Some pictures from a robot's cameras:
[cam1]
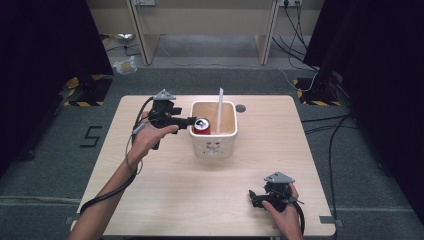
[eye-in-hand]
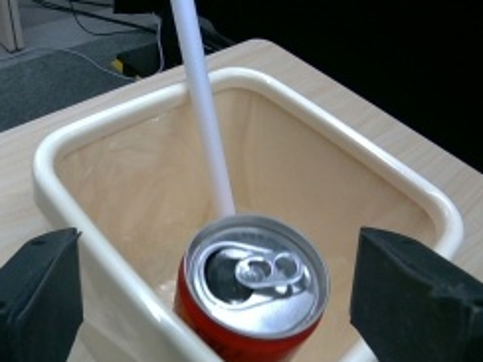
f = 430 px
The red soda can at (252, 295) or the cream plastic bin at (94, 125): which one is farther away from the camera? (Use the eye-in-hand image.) the cream plastic bin
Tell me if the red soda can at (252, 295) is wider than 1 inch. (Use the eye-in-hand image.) yep
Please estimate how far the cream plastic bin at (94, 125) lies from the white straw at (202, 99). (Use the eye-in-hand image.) about 2.4 inches
